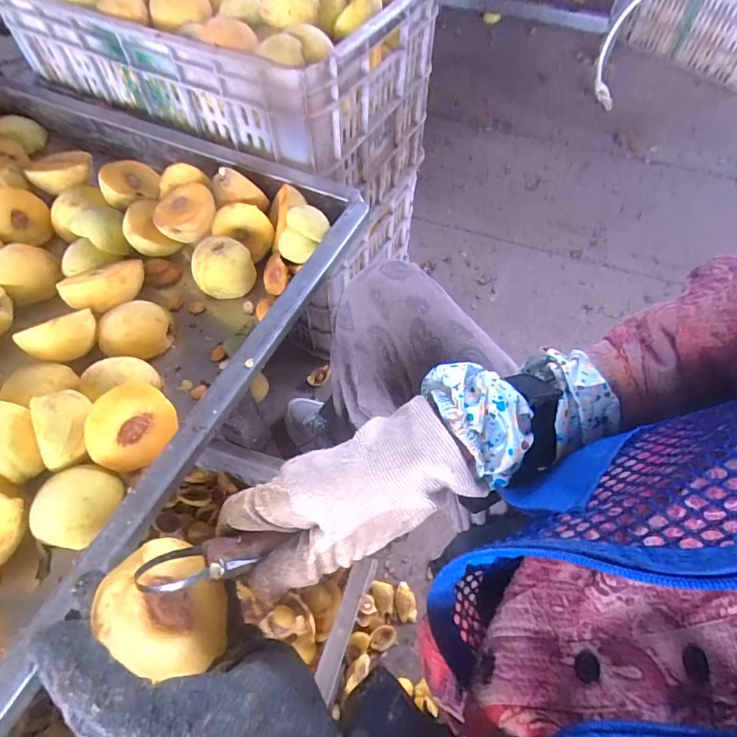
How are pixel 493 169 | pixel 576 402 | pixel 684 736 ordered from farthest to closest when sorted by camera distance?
pixel 493 169 → pixel 576 402 → pixel 684 736

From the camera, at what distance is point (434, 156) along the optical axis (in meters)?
1.300

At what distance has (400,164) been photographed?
29.90 inches

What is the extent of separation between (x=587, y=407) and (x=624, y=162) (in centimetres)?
130.7

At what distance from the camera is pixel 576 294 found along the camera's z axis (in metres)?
1.024

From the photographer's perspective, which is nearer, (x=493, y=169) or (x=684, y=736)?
(x=684, y=736)

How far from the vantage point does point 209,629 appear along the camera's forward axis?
0.826 ft

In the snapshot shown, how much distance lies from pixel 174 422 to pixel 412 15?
55.7cm

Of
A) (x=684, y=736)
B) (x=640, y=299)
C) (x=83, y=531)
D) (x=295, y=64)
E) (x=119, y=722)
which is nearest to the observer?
(x=684, y=736)

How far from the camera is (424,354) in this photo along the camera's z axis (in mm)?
389

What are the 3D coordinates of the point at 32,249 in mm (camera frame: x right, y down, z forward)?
(-350, -124, 478)

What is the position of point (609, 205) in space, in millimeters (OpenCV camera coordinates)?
(616, -418, 1175)

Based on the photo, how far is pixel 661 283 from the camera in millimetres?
1028

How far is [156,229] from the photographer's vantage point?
0.481 meters

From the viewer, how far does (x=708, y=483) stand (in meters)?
0.164

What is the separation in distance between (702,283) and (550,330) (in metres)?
0.724

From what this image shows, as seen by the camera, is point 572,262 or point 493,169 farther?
point 493,169

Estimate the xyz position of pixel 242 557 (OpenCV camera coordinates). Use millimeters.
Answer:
(-68, 101, 246)

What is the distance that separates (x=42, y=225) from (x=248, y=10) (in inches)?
13.37

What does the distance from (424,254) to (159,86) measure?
26.13 inches

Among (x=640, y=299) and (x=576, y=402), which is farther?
(x=640, y=299)

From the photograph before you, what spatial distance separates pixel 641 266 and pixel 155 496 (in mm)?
1149

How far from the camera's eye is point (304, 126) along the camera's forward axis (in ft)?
1.621
